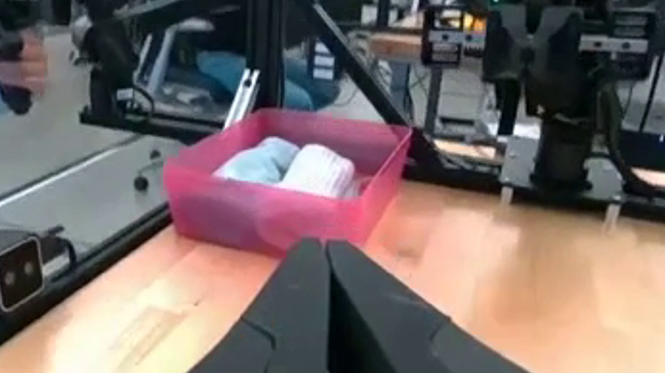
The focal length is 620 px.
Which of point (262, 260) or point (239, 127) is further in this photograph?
point (239, 127)

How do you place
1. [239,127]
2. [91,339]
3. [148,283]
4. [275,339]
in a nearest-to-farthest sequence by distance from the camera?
[275,339], [91,339], [148,283], [239,127]

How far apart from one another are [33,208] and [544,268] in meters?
2.317

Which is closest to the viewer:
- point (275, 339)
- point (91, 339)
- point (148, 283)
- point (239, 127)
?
point (275, 339)

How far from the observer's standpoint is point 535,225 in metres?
0.646

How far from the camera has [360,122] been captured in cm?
71.6

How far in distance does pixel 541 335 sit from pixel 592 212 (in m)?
0.275

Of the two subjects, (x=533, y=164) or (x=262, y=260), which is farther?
(x=533, y=164)

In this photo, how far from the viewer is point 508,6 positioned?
54.3cm

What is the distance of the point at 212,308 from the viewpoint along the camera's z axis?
17.87 inches

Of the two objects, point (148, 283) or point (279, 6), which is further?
point (279, 6)

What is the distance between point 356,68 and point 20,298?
0.445m

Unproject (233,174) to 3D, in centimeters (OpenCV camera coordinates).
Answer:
(-9.8, -1.2, 61.1)

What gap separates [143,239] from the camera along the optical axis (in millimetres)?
554

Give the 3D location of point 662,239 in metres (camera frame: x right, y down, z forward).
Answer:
(0.318, 0.051, 0.640)

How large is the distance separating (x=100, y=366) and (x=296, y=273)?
0.338 meters

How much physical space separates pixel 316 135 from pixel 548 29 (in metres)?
0.299

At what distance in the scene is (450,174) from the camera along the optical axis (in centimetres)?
73.5

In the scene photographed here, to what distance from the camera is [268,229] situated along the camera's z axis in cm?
52.7

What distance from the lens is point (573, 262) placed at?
0.577m

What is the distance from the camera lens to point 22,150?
3.070 meters

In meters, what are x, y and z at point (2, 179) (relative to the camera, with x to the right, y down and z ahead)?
(-1.487, -0.030, 2.690)

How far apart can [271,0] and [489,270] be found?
395mm
